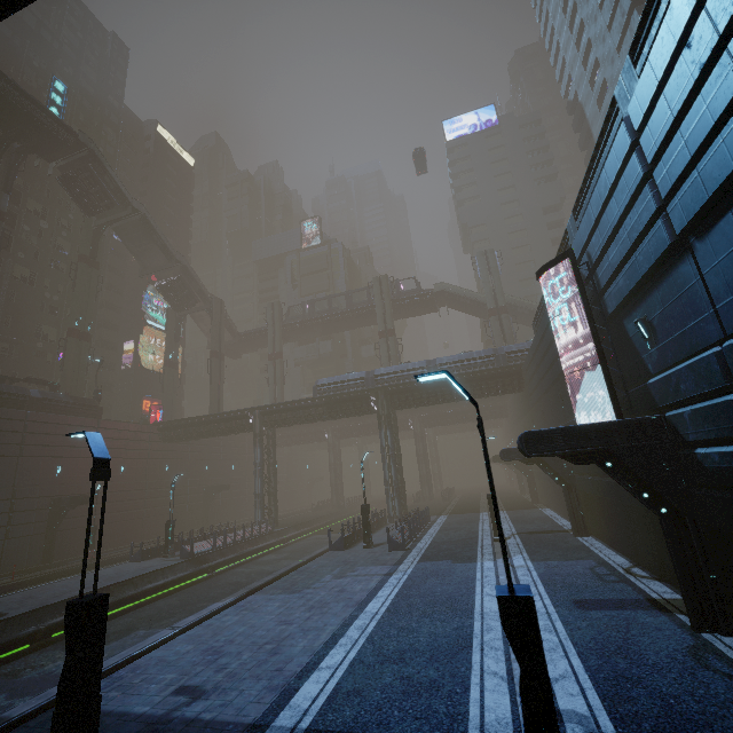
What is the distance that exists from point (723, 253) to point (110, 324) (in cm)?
6443

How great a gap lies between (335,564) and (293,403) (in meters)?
20.3

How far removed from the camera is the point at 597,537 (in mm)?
18859

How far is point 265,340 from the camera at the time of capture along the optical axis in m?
58.1

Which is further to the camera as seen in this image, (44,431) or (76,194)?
(76,194)

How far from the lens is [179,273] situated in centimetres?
4847

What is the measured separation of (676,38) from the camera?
264 inches

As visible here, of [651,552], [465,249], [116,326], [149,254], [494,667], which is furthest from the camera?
[465,249]

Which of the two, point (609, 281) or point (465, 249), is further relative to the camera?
point (465, 249)

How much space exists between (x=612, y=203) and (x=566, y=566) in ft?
43.4

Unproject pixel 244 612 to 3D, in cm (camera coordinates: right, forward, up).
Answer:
(-432, 1297, -869)

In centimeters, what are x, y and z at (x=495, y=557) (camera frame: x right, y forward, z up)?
(602, 1712, -891)

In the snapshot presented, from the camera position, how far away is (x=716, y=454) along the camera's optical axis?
7.70m

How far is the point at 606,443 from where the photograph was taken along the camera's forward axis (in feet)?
31.7

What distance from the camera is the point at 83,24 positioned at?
55.1 meters

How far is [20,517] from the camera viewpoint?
28141 millimetres

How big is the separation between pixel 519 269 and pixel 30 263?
66768mm

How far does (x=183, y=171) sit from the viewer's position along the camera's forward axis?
70375 mm

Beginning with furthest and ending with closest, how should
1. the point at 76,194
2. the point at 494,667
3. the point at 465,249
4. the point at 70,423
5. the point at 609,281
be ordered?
1. the point at 465,249
2. the point at 76,194
3. the point at 70,423
4. the point at 609,281
5. the point at 494,667

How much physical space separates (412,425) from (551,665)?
46.3 m

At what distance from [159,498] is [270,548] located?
57.9 ft

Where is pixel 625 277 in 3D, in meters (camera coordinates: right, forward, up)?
(7.25, 10.24, 2.48)

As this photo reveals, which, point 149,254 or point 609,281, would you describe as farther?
point 149,254
